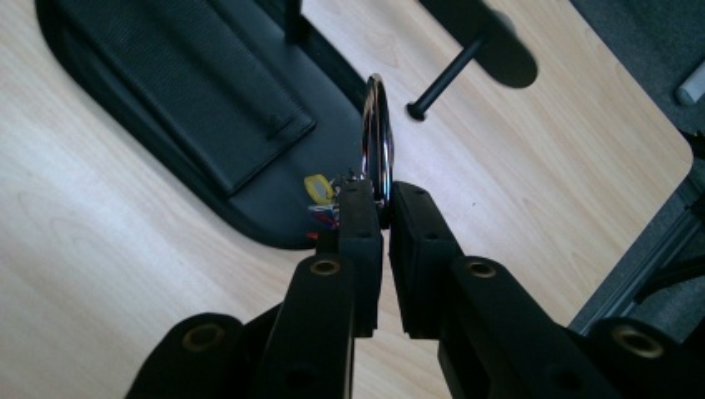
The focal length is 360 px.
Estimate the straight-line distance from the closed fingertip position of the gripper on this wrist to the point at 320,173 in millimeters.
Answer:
201

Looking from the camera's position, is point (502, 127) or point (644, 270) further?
point (644, 270)

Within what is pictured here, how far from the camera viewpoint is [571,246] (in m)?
0.356

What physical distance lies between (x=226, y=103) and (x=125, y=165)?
9.4 centimetres

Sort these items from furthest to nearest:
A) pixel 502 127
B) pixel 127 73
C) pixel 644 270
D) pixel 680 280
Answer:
1. pixel 644 270
2. pixel 680 280
3. pixel 502 127
4. pixel 127 73

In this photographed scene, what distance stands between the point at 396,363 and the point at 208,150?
24.4 centimetres

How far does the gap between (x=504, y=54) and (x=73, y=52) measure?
1.005 ft

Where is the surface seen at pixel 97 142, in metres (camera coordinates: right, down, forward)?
(-0.198, -0.044, 0.280)

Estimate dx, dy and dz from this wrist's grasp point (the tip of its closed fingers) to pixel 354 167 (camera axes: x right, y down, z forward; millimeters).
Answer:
(-6, -34, 201)

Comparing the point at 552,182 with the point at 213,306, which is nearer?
the point at 213,306

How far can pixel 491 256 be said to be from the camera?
1.120ft

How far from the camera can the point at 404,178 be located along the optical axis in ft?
1.066

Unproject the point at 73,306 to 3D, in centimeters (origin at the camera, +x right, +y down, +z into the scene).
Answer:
(-21.6, 8.4, 27.8)

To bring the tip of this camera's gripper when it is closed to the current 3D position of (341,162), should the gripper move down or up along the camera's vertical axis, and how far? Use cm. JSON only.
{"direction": "up", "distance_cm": 3.8}

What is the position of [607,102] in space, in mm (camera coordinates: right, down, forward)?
(257, -97, 360)

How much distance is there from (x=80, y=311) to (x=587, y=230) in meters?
0.458

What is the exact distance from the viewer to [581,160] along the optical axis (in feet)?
1.169

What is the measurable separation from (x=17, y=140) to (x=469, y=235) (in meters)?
0.376

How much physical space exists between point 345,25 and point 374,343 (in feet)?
0.921

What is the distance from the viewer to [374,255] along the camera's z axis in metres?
0.083

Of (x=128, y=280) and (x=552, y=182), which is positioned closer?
(x=128, y=280)

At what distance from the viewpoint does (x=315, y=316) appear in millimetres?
60

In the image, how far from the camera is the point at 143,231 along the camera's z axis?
11.28 inches

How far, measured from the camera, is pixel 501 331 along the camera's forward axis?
0.056 meters

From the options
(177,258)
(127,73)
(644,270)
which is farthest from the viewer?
(644,270)

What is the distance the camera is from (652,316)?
3.975ft

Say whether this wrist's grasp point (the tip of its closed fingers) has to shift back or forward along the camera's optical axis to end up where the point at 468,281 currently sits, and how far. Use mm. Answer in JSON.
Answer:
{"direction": "back", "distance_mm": 43}
